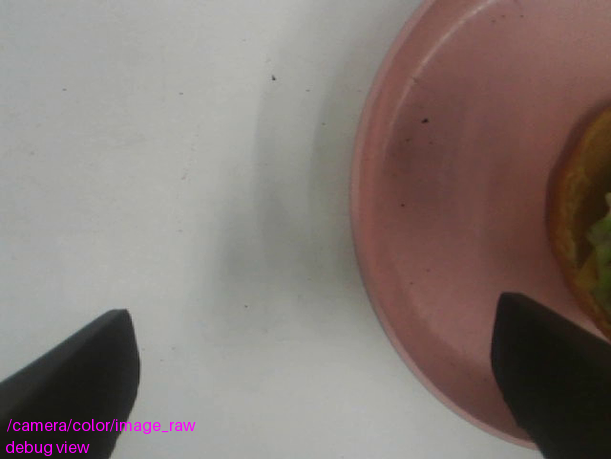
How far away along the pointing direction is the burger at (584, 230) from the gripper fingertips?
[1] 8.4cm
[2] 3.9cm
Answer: 1
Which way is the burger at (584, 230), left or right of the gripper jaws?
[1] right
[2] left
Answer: 1
